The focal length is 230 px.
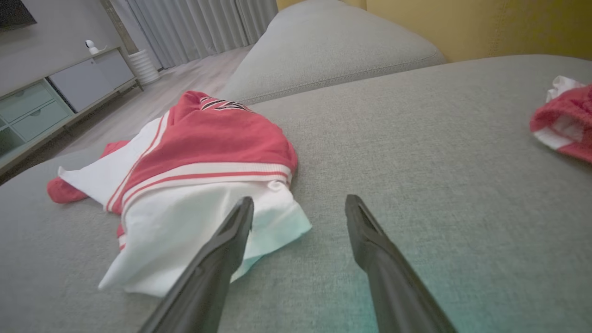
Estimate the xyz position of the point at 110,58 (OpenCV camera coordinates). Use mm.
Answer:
(-1871, -1274, 2211)

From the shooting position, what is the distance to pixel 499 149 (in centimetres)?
16.2

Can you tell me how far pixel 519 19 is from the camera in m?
0.36

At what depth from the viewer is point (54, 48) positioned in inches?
78.82

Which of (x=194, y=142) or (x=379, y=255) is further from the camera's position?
(x=194, y=142)

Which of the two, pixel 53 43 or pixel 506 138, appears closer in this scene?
pixel 506 138

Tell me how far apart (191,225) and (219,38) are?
387.8 centimetres

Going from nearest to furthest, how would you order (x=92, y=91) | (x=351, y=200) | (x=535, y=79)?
(x=351, y=200) < (x=535, y=79) < (x=92, y=91)

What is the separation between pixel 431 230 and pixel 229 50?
12.770ft

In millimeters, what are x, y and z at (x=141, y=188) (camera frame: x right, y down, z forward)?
(-101, 2, 147)

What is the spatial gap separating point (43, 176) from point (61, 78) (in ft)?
7.21

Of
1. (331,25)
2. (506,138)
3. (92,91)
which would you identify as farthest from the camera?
(92,91)

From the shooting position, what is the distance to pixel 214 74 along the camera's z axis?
234.5cm

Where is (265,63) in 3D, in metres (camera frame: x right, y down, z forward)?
(-0.080, -0.321, 0.595)

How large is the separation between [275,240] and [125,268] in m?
0.09

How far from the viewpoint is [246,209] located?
0.318 feet

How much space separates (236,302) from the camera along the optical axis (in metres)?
0.13

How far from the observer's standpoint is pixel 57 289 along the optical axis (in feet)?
0.53

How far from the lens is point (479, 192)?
14.0 centimetres

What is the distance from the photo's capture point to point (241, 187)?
0.15 metres

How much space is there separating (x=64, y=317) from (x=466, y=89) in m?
0.40

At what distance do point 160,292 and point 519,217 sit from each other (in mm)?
212
